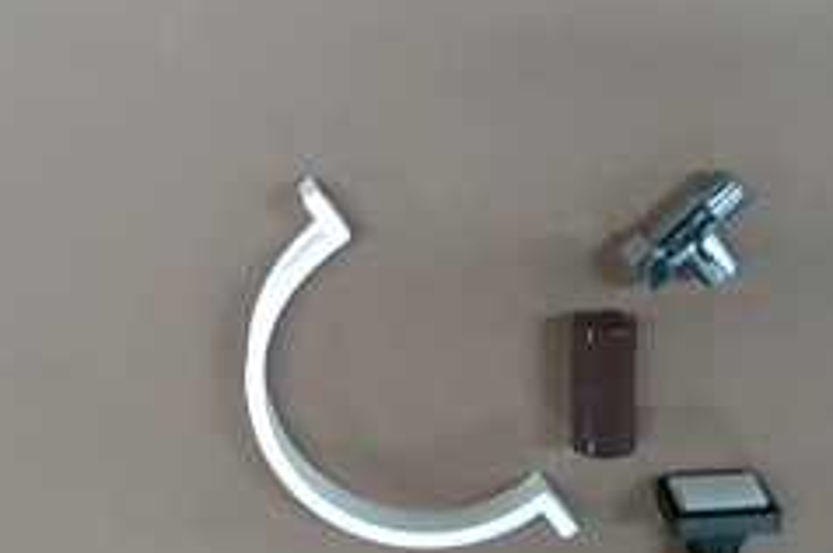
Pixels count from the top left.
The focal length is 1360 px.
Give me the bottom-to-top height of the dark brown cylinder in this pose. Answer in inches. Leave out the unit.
0.9

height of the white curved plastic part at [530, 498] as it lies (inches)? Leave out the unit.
0.8

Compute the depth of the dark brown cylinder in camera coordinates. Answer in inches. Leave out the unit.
23.6

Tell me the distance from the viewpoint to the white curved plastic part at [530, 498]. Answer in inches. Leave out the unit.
24.2

